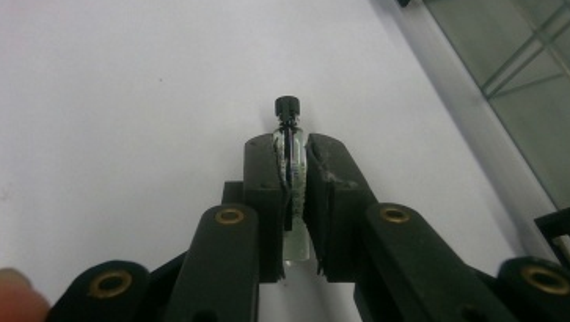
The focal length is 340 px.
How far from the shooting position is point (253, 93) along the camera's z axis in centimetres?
12.7

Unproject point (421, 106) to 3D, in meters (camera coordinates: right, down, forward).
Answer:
(0.049, -0.020, 0.127)

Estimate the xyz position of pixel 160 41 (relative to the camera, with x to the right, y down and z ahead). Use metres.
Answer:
(-0.050, -0.048, 0.135)

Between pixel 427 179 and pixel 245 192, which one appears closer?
pixel 245 192

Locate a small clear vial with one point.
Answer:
[286, 110]

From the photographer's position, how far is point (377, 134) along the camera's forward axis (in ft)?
0.402

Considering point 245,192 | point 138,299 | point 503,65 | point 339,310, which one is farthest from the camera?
point 503,65

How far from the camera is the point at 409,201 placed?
11.4 cm

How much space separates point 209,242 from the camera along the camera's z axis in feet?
0.211

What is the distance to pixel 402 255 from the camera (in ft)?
0.202

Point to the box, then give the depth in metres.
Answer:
[531,77], 0.129 metres

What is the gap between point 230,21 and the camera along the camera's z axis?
13.9 cm

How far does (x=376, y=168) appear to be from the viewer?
117mm

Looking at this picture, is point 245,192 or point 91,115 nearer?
point 245,192

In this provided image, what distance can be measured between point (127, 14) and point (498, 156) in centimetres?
15.2

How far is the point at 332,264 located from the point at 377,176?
4.4 centimetres

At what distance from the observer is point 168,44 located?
0.134m

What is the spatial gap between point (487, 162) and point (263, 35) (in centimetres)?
9.5

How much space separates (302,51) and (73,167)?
94 mm
